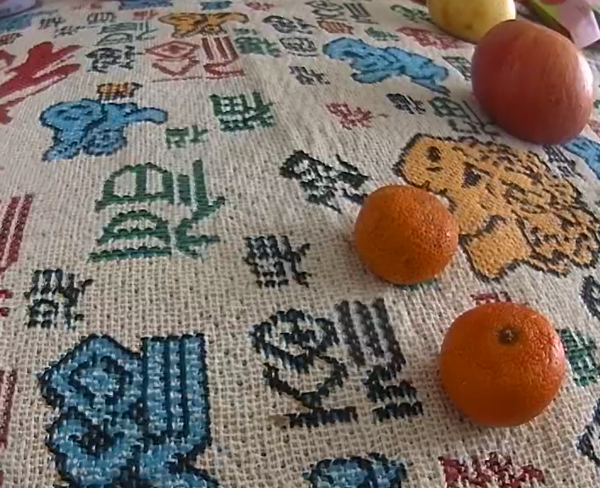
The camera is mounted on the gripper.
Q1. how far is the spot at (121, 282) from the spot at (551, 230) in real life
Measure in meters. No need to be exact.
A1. about 0.16m

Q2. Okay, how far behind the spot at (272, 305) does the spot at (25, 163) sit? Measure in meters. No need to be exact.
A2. about 0.05m

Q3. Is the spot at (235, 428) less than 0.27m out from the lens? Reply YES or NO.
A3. YES

